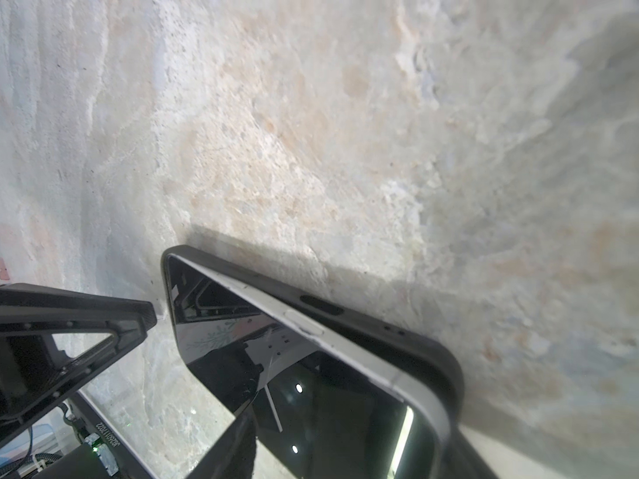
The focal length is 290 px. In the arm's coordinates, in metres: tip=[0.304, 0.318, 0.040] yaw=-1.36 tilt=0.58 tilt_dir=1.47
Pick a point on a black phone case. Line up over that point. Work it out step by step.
Black phone case: at (398, 335)
Going straight down, the gripper lands at: (373, 383)
Error right in the picture ≈ 0.011 m
Error up in the picture ≈ 0.026 m
Picture right, in the arm's axes = (cos(yaw), sin(yaw)) = (cos(-1.36), sin(-1.36)) = (0.209, -0.978)
Picture up, in the arm's axes = (-sin(yaw), cos(yaw)) = (0.978, 0.209)
Move = error right × picture right + error up × picture up = 0.011 × (0.209, -0.978) + 0.026 × (0.978, 0.209) = (0.028, -0.005) m
New position = tip + move = (0.304, 0.318) + (0.028, -0.005) = (0.332, 0.313) m
Distance to move = √(0.028² + (-0.005)²) = 0.028 m
Already lined up (within 0.02 m)? 0.028 ≥ 0.02, so no
